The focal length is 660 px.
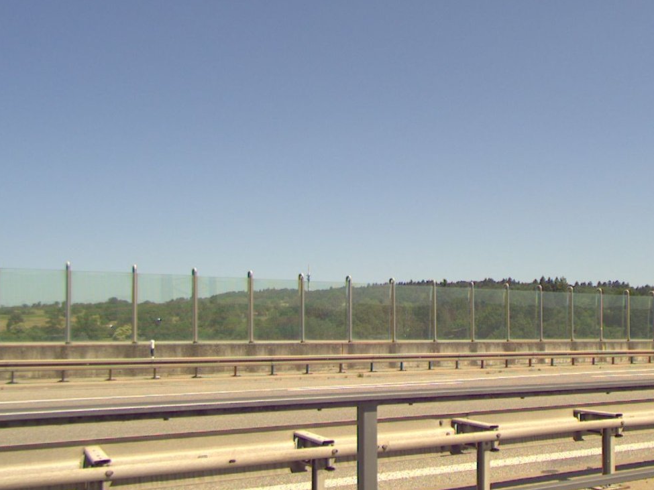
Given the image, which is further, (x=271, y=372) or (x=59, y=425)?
(x=271, y=372)

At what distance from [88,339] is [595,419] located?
762 inches

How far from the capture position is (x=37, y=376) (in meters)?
20.3

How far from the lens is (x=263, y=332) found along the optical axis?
2455 cm

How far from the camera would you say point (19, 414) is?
11.8 metres

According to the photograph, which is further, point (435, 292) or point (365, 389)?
point (435, 292)

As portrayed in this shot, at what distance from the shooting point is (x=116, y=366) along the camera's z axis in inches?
868

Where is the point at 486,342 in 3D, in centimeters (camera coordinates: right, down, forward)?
(705, 414, 2846)

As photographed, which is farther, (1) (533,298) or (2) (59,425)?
(1) (533,298)

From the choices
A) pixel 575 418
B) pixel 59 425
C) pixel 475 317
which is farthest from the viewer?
pixel 475 317

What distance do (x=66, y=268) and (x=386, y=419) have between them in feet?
48.7

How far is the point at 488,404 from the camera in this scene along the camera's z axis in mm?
12264

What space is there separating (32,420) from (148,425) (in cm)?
218

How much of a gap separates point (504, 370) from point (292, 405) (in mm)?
13349

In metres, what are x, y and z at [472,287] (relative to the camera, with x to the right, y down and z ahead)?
(6.40, 1.78, 28.55)

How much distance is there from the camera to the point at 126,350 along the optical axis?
22.2 meters

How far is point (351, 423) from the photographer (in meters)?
10.1

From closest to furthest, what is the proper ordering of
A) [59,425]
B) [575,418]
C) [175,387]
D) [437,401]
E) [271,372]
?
[575,418] < [59,425] < [437,401] < [175,387] < [271,372]

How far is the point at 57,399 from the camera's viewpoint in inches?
572

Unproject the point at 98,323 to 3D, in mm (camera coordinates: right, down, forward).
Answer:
(-7349, 2479, 22073)

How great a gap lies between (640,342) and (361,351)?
17224 mm

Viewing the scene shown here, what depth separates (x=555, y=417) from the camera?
5.42 m

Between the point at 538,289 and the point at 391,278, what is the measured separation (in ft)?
25.7
